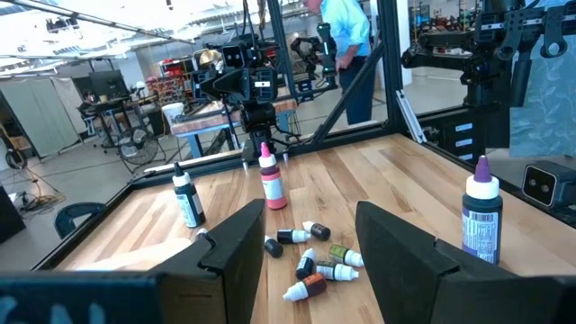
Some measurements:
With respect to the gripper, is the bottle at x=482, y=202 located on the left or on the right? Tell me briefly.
The bottle at x=482, y=202 lies to the gripper's right.
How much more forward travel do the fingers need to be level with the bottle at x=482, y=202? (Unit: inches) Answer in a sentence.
The remaining forward travel before the fingers are even with the bottle at x=482, y=202 is 6.1 inches.
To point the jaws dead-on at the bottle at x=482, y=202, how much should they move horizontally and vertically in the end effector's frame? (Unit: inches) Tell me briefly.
You'd move 6.9 inches to the right and 3.0 inches down.
